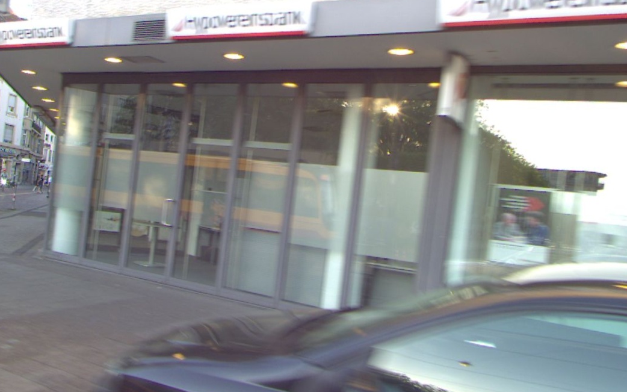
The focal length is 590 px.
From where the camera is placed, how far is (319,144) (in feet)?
47.8

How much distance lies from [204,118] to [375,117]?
20.5 feet

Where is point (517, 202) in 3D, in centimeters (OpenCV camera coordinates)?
(229, 7, 699)

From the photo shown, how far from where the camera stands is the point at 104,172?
9.38m

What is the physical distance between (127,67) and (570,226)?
618 centimetres

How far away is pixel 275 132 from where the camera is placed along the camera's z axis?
45.1 feet

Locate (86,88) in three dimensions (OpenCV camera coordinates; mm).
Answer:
(-3836, -1755, 9795)

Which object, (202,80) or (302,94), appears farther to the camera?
(202,80)

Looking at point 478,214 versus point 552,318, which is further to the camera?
point 478,214

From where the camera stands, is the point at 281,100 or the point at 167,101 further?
the point at 167,101

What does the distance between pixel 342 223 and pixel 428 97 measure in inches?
89.0

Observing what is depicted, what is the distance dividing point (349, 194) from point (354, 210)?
0.25 meters

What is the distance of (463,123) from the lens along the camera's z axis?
681 centimetres

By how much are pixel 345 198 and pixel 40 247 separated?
7.14 metres

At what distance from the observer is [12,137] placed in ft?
248

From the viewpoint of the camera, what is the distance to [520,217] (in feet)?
22.8

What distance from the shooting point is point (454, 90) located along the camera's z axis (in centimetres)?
621

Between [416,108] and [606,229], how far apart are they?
140 inches

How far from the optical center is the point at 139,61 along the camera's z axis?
7.86m

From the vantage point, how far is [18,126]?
76.3 meters

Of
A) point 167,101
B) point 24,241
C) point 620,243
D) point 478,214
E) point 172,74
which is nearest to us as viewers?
point 620,243

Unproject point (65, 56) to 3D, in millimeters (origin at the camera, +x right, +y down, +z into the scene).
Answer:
(-3480, -1878, 8088)

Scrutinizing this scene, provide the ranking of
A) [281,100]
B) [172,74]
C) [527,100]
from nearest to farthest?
[527,100] → [172,74] → [281,100]
